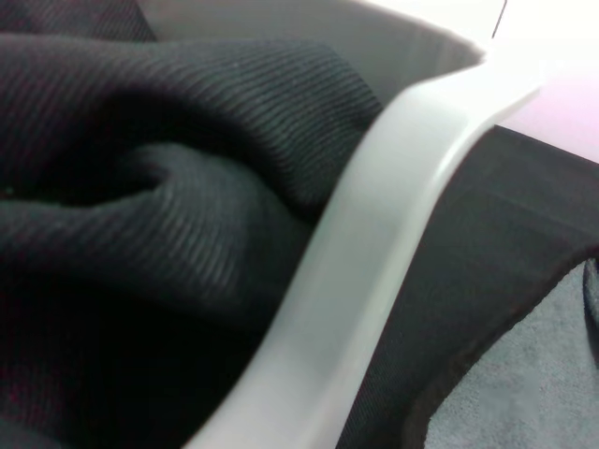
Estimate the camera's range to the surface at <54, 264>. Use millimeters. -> 60 millimeters
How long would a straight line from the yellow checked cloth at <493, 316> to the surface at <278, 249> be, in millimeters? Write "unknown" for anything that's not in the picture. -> unknown
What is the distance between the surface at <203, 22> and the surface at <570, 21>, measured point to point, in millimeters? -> 697 millimeters
